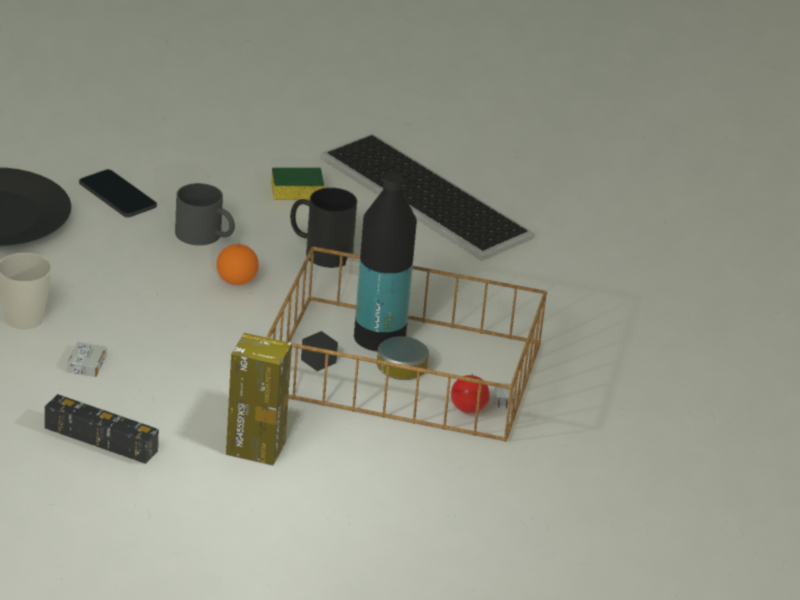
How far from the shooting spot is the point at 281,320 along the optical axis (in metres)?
4.579

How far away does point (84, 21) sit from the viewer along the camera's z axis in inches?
219.36

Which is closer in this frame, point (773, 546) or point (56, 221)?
point (773, 546)

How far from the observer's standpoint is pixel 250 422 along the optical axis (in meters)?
4.350

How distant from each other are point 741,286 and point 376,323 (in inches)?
27.69

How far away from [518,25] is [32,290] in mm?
1491

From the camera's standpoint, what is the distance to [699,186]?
205.18 inches

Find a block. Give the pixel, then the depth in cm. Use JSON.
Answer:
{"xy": [319, 357], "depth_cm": 459.5}

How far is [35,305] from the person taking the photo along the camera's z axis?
4.621 metres

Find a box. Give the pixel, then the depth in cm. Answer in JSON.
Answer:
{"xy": [86, 359], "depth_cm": 455.2}

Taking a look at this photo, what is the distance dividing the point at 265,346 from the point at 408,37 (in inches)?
57.20

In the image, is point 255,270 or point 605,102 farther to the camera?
point 605,102

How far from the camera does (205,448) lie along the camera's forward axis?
440.7 cm

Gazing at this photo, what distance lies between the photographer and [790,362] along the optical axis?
473.9 cm

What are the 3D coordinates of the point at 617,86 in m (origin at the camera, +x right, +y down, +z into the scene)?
(0.427, -0.419, 5.515)

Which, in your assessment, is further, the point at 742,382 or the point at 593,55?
the point at 593,55

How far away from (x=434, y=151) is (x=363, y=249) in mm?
693

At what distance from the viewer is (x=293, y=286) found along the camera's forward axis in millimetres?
4620

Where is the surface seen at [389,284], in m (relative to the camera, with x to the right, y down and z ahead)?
(-0.017, -0.025, 4.599)
